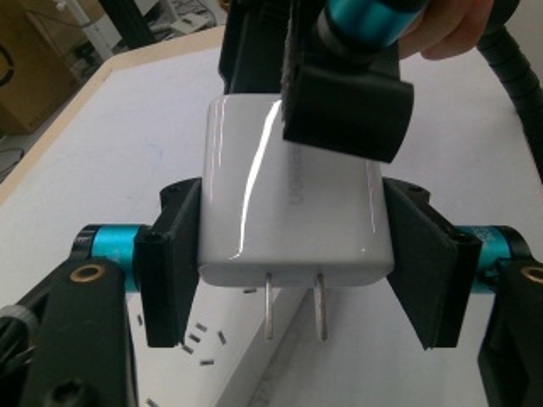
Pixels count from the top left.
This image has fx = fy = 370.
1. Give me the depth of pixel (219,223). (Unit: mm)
approximately 83 mm
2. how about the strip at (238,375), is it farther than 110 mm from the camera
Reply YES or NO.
YES
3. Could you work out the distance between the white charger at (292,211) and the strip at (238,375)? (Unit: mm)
approximately 126 mm
